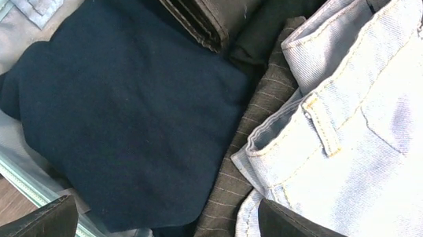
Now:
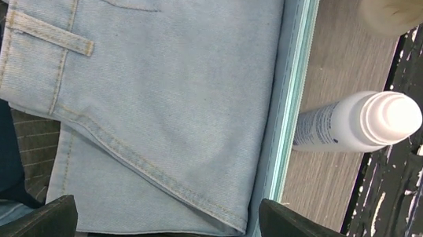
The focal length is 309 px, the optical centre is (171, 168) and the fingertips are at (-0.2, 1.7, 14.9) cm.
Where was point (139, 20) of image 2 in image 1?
[378, 150]
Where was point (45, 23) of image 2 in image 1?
[329, 119]
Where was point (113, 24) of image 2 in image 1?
[356, 140]
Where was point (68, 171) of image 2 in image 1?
out of view
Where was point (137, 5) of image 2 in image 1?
[385, 136]
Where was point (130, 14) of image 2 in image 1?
[374, 140]
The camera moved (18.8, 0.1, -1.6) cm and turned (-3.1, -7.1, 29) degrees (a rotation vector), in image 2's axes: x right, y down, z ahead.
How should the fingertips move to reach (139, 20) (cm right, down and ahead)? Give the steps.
In image 1: (378, 150)
Lens distortion: small
Corrected for the turn = (378, 150) rotated by (3.1, 7.1, -29) degrees = (396, 12)
Shift in x = 396 − 139 = 257 px
Pixels from centre = 396 − 171 = 225 px
Depth = (focal length × move right − pixels from centre × move ahead) / shift = (309 × 18.8 − 225 × (-1.6)) / 257 = (5809.2 − (-360)) / 257 = 6169.2 / 257 = 24.0 cm
Right of the camera = (x − centre x) × depth / focal length = (139 − 171) × 24.0 / 309 = -2.5 cm
Down from the camera = (y − centre y) × depth / focal length = (20 − 168) × 24.0 / 309 = -11.5 cm
From the fingertips = (right, down, depth) − fingertips = (-2.5, -11.5, 24.0) − (-0.2, 1.7, 14.9) = (-2.3, -13.2, 9.1) cm
Is that point where the fingertips would close? no
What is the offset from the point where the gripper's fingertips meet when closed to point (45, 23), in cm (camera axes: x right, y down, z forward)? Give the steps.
In image 1: (329, 119)
Lens distortion: small
Corrected for the turn = (329, 119) rotated by (3.1, 7.1, -29) degrees = (329, 11)
Shift in x = 329 − 45 = 284 px
Pixels from centre = 329 − 171 = 158 px
Depth = (focal length × move right − pixels from centre × move ahead) / shift = (309 × 18.8 − 158 × (-1.6)) / 284 = (5809.2 − (-252.8)) / 284 = 6062 / 284 = 21.3 cm
Right of the camera ≈ -8.8 cm
Down from the camera ≈ -10.2 cm
From the fingertips = (right, down, depth) − fingertips = (-8.8, -10.2, 21.3) − (-0.2, 1.7, 14.9) = (-8.6, -11.9, 6.4) cm
Is that point where the fingertips would close? no
